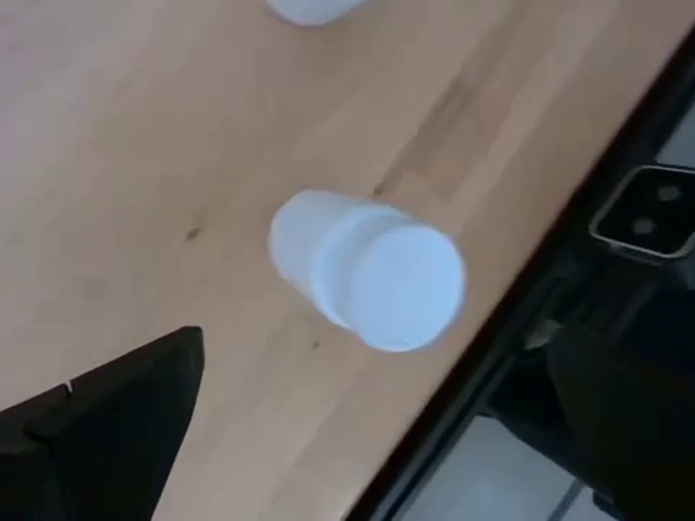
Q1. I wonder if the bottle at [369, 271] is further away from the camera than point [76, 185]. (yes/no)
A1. no

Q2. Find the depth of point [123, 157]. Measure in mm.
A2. 150 millimeters, roughly.

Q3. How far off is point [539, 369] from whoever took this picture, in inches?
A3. Maybe 9.6 inches.

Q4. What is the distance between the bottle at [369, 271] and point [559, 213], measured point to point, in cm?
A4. Around 15.6 centimeters.

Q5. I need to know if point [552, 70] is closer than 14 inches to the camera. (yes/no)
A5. yes

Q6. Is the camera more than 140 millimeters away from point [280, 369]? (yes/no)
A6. yes

